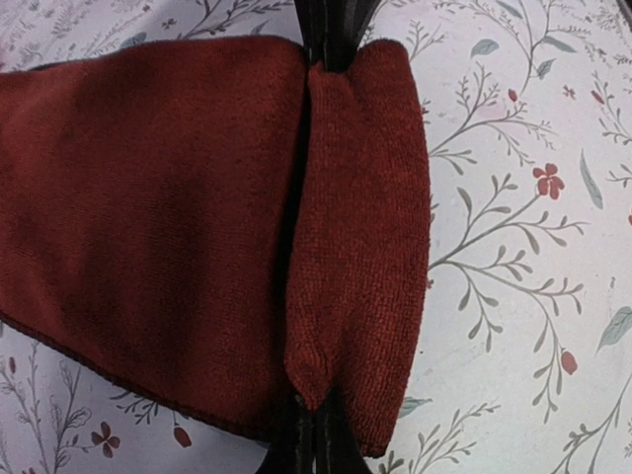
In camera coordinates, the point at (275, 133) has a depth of 11 centimetres.
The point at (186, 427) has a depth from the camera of 10 centimetres.
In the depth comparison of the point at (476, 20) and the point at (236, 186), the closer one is the point at (236, 186).
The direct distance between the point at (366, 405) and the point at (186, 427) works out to 7 centimetres.
